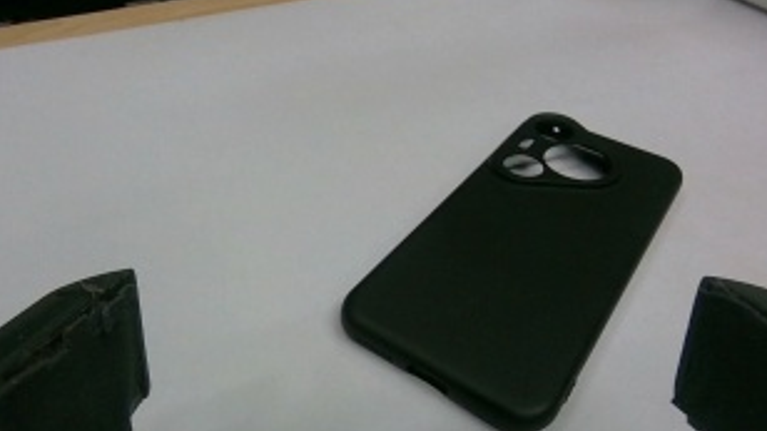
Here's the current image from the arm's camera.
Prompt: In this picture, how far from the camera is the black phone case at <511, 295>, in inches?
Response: Estimated at 7.4 inches.

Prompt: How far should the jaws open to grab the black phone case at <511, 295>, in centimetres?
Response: roughly 7.6 centimetres

